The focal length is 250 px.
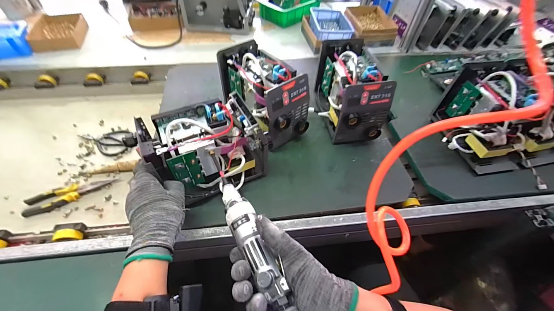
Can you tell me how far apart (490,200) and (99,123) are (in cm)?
105.2

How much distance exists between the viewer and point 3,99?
80.9 cm

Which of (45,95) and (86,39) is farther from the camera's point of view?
(86,39)

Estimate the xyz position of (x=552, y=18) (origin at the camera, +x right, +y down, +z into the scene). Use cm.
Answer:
(112.9, -56.2, 102.2)

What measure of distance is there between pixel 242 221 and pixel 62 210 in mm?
514

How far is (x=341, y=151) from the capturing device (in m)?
0.615

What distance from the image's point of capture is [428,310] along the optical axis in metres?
0.320

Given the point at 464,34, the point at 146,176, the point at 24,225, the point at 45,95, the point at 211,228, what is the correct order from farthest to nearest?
the point at 464,34
the point at 45,95
the point at 24,225
the point at 211,228
the point at 146,176

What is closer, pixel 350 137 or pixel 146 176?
pixel 146 176

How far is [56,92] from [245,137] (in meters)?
0.759

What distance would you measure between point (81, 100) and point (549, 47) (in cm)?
163.6

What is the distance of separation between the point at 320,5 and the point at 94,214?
1.128 metres

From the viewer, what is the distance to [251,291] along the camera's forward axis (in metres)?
0.283

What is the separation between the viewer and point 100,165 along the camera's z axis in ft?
2.150

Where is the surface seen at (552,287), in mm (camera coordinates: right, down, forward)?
(736, 353, 668)

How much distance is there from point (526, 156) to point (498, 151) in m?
0.067

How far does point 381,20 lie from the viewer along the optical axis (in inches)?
38.48

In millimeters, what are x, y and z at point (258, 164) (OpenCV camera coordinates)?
(-41, 20, 556)

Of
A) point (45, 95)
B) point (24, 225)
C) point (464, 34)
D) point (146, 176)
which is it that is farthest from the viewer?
point (464, 34)

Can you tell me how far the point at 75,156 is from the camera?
68.4 centimetres

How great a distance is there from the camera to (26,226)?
1.825 ft

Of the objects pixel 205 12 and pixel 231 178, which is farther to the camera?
pixel 205 12

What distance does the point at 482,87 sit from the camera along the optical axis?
0.567 metres
